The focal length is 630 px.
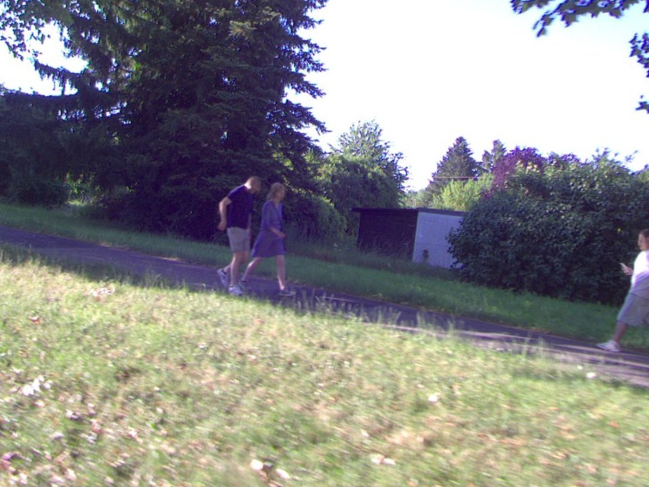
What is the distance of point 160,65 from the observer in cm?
2418

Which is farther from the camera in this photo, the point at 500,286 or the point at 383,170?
the point at 383,170

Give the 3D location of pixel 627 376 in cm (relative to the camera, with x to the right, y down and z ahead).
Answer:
(346, 146, 744)

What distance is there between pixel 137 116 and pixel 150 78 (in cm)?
308

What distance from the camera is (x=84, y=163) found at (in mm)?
23790

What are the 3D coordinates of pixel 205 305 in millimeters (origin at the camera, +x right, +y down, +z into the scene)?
(-1565, 779, 8120)

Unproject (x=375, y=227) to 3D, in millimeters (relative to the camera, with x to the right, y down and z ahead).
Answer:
(2227, -695, 27646)

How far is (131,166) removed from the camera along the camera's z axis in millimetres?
23774

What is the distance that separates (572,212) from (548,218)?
127 centimetres

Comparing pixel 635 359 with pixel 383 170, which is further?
pixel 383 170

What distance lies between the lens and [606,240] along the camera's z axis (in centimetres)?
1893

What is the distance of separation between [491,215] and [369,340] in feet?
44.6

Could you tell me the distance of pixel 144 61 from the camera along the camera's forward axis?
980 inches

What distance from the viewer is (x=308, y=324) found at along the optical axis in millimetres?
7712

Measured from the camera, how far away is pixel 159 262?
12933 mm

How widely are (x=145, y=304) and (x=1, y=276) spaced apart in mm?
2375

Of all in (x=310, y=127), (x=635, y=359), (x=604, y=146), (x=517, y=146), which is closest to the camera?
(x=635, y=359)

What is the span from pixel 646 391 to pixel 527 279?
1272cm

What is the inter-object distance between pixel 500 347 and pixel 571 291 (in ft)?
37.5

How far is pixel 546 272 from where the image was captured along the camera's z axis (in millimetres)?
18500

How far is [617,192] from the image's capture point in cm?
1901

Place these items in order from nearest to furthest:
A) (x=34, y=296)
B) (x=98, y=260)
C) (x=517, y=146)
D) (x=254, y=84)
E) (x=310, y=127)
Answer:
(x=34, y=296) → (x=98, y=260) → (x=254, y=84) → (x=310, y=127) → (x=517, y=146)

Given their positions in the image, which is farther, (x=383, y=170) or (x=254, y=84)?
(x=383, y=170)
